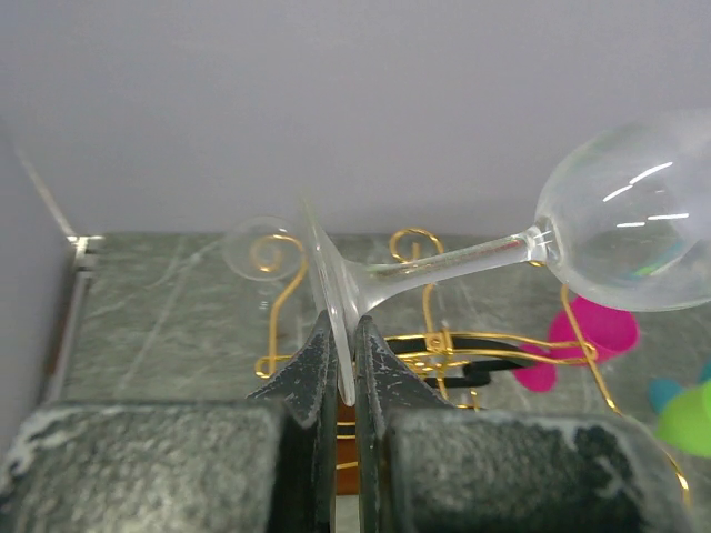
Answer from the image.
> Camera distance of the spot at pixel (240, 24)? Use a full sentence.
The depth of the spot at pixel (240, 24) is 0.406 m.
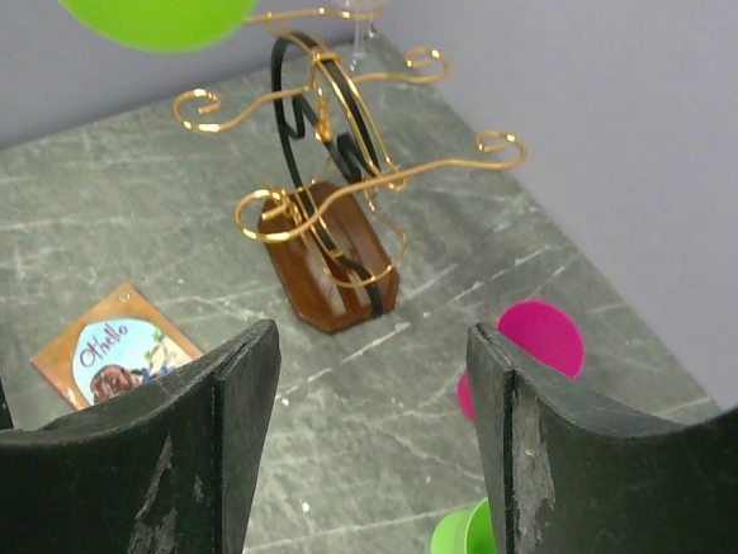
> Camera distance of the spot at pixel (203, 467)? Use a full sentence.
The depth of the spot at pixel (203, 467) is 0.085 m.
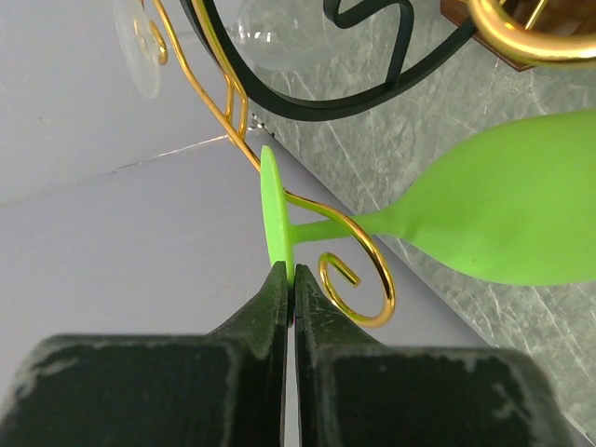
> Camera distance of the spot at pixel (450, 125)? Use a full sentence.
The depth of the spot at pixel (450, 125) is 0.361 m.
